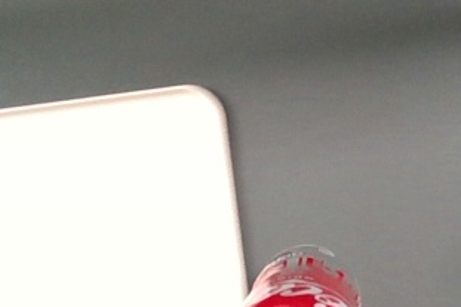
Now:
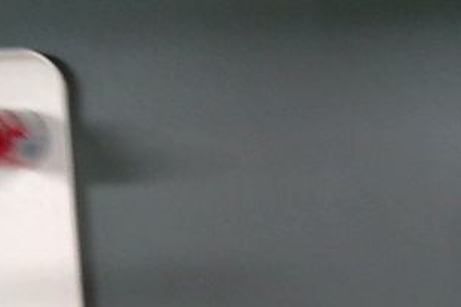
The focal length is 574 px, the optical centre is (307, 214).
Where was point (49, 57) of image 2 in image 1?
[209, 89]
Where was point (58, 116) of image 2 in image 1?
[218, 141]
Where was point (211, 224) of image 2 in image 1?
[367, 229]
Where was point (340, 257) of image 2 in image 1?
out of view
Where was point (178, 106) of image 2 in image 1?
[331, 121]
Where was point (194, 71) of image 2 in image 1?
[344, 88]
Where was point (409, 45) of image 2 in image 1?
out of view
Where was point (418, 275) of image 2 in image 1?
out of view
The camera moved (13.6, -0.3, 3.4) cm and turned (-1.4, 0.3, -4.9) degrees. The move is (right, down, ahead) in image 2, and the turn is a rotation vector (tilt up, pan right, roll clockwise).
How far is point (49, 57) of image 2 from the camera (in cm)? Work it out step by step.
In image 1: (209, 89)
Lens distortion: small
Without the rotation = (209, 89) rotated by (1.4, -0.3, 4.9) degrees = (217, 66)
Shift in x = 217 - 49 = 168 px
Pixels from centre = 217 - 307 = -90 px
Depth = (focal length × move right - pixels from centre × move ahead) / shift = (574 × 13.6 - (-90) × 3.4) / 168 = (7806.4 - (-306)) / 168 = 8112.4 / 168 = 48.3 cm
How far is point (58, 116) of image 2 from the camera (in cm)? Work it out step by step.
In image 1: (218, 141)
Lens distortion: small
Without the rotation = (218, 141) rotated by (1.4, -0.3, 4.9) degrees = (222, 119)
Shift in x = 222 - 58 = 164 px
Pixels from centre = 222 - 307 = -85 px
Depth = (focal length × move right - pixels from centre × move ahead) / shift = (574 × 13.6 - (-85) × 3.4) / 164 = (7806.4 - (-289)) / 164 = 8095.4 / 164 = 49.4 cm
